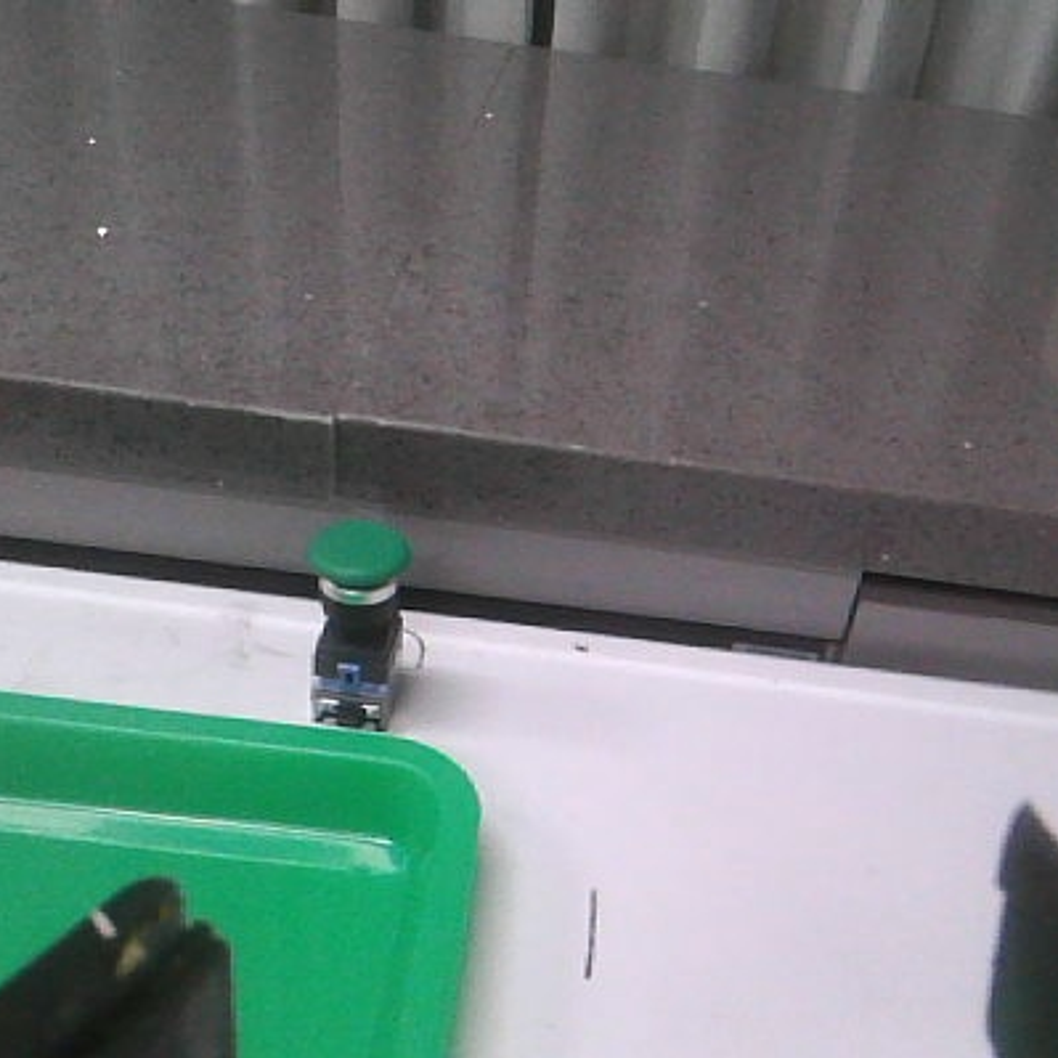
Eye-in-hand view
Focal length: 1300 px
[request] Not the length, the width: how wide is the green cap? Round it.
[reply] Approximately 0.04m.
